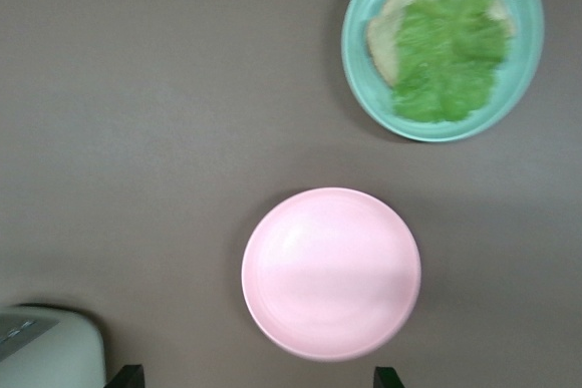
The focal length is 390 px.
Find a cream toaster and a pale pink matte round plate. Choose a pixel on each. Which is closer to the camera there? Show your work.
Cream toaster: at (21, 350), depth ~ 36.4 cm
Pale pink matte round plate: at (331, 274), depth ~ 45.7 cm
Comparison: 36.4 < 45.7
Closer: cream toaster
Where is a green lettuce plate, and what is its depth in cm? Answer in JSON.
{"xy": [443, 62], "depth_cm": 38.7}
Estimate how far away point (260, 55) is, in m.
0.416
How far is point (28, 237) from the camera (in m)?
0.454
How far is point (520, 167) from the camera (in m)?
0.436
